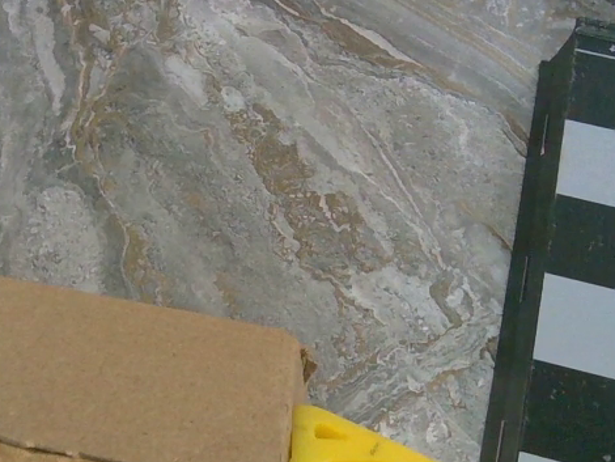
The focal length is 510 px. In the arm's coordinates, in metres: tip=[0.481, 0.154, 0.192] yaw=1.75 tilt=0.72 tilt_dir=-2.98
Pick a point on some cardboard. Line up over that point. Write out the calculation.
Cardboard: at (9, 394)
Spot straight below the gripper: (277, 407)
Gap right in the picture ≈ -0.039 m
Gap up in the picture ≈ 0.008 m
Picture right, in the arm's axes = (cos(yaw), sin(yaw)) = (cos(1.75), sin(1.75)) = (-0.178, 0.984)
Picture up, in the arm's axes = (-sin(yaw), cos(yaw)) = (-0.984, -0.178)
Move = gap right × picture right + gap up × picture up = -0.039 × (-0.178, 0.984) + 0.008 × (-0.984, -0.178) = (-0.001, -0.040) m
New position = tip + move = (0.481, 0.154) + (-0.001, -0.040) = (0.480, 0.114) m
Length of the move = √((-0.001)² + (-0.040)²) = 0.040 m
Lined up to begin with (within 0.02 m)? 0.040 ≥ 0.02, so no
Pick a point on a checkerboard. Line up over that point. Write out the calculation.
Checkerboard: at (588, 458)
Spot straight below the gripper: (277, 407)
Gap right in the picture ≈ 0.130 m
Gap up in the picture ≈ -0.022 m
Picture right, in the arm's axes = (cos(yaw), sin(yaw)) = (cos(1.75), sin(1.75)) = (-0.178, 0.984)
Picture up, in the arm's axes = (-sin(yaw), cos(yaw)) = (-0.984, -0.178)
Move = gap right × picture right + gap up × picture up = 0.130 × (-0.178, 0.984) + (-0.022) × (-0.984, -0.178) = (-0.001, 0.132) m
New position = tip + move = (0.481, 0.154) + (-0.001, 0.132) = (0.480, 0.286) m
Length of the move = √((-0.001)² + 0.132²) = 0.132 m
Lined up to begin with (within 0.02 m)? 0.132 ≥ 0.02, so no
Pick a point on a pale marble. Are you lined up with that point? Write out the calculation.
Pale marble: at (263, 126)
Spot straight below the gripper: (277, 407)
Gap right in the picture ≈ -0.005 m
Gap up in the picture ≈ 0.155 m
Picture right, in the arm's axes = (cos(yaw), sin(yaw)) = (cos(1.75), sin(1.75)) = (-0.178, 0.984)
Picture up, in the arm's axes = (-sin(yaw), cos(yaw)) = (-0.984, -0.178)
Move = gap right × picture right + gap up × picture up = -0.005 × (-0.178, 0.984) + 0.155 × (-0.984, -0.178) = (-0.152, -0.033) m
New position = tip + move = (0.481, 0.154) + (-0.152, -0.033) = (0.329, 0.121) m
Length of the move = √((-0.152)² + (-0.033)²) = 0.156 m
Lined up (within 0.02 m)? 0.156 ≥ 0.02, so no
